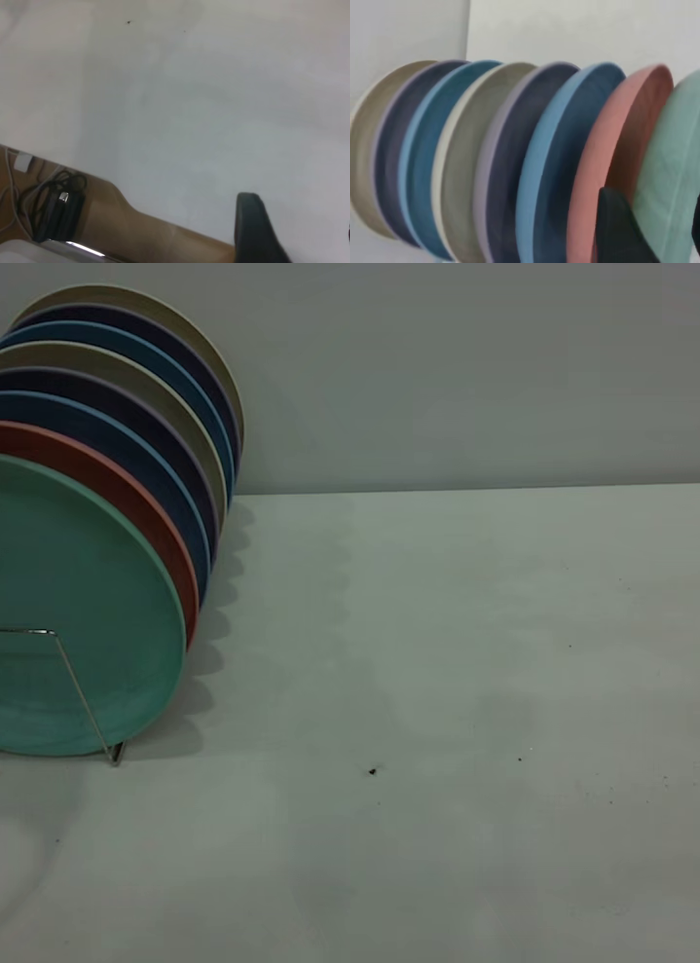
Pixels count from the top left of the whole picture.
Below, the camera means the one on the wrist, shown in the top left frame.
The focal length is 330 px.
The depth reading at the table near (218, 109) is 47 cm.
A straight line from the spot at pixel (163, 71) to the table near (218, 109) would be 10 cm long.
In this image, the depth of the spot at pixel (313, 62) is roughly 47 cm.
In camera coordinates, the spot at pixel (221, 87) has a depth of 48 cm.
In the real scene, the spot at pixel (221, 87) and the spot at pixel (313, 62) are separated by 13 cm, point to point.
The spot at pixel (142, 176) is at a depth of 45 cm.
